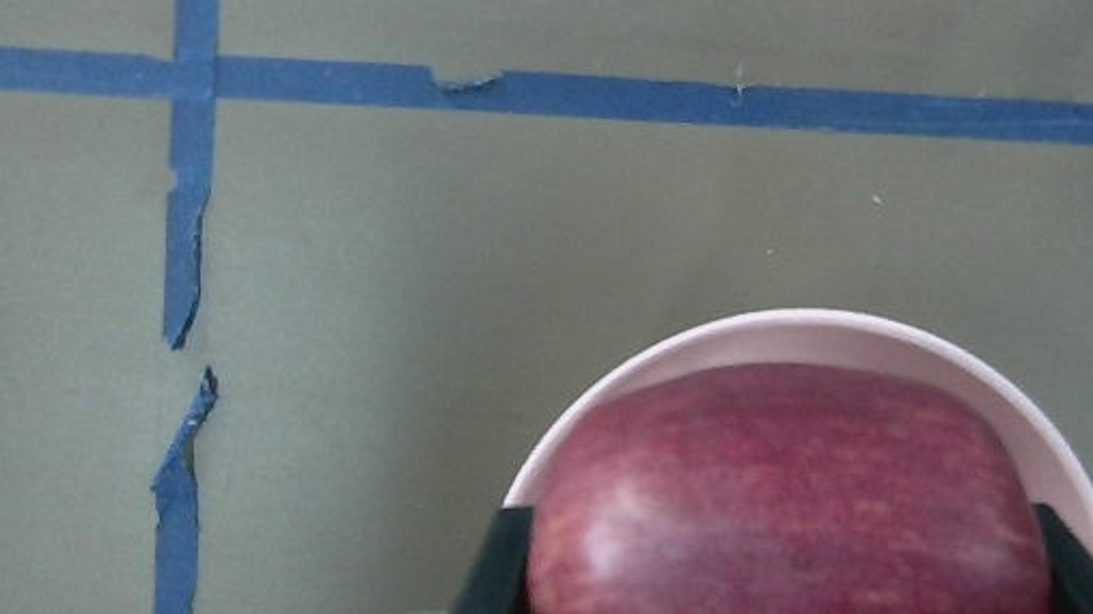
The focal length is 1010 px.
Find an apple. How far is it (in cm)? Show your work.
Pixel: (790, 574)
Edge pixels: (529, 601), (1048, 601)
Size in pixels = 1048 − 529 = 519 px
Physical size ≈ 6.7 cm
Depth = focal length × physical size / size in pixels = 1010 × 6.7 / 519 = 13.0 cm
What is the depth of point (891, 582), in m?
0.12
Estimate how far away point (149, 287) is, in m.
0.23
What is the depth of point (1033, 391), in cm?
24.2
